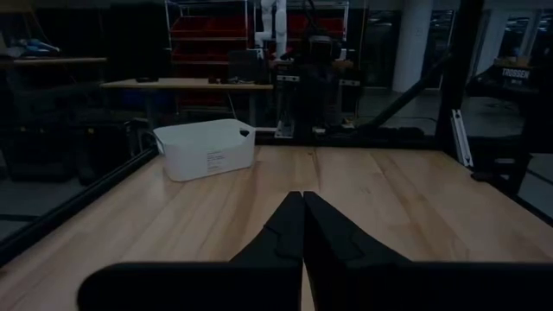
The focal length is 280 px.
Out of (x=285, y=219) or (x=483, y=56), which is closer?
(x=285, y=219)

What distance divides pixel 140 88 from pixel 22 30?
2.095 meters

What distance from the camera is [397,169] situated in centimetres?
60.9

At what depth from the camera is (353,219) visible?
1.409 ft

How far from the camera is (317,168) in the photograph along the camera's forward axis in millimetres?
613

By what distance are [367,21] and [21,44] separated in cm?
463.0

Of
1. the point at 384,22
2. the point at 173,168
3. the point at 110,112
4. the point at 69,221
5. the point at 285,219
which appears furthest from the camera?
the point at 384,22

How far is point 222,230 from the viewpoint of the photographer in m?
0.402

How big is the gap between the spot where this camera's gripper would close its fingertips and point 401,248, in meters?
0.315

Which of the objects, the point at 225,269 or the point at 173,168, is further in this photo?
the point at 173,168

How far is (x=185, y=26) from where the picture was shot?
137.07 inches

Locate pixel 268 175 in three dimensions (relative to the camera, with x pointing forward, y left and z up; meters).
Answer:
(0.578, 0.021, -0.037)

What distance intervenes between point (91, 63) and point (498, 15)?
19.855ft

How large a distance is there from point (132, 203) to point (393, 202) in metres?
0.444

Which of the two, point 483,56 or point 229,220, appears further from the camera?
point 483,56

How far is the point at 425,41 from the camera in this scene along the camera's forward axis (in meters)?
4.637

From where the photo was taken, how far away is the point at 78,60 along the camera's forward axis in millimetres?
3053

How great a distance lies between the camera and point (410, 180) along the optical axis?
1.818 feet

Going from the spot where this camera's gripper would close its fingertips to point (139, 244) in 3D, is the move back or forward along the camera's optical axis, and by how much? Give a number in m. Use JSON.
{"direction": "forward", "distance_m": 0.260}

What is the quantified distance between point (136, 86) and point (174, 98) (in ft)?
2.470

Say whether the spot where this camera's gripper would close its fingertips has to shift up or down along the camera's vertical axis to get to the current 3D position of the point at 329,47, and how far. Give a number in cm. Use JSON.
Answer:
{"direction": "up", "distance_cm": 24.5}

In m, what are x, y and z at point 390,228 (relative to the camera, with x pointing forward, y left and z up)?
(0.408, -0.165, -0.103)

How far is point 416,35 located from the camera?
15.155 ft

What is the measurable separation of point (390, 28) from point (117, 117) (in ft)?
14.130

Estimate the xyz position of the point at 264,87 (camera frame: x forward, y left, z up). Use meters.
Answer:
(2.652, 0.129, 0.666)

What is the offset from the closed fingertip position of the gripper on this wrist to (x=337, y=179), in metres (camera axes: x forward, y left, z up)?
(0.453, -0.108, -0.024)

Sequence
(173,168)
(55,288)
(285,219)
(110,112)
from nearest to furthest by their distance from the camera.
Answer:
(285,219) → (55,288) → (173,168) → (110,112)
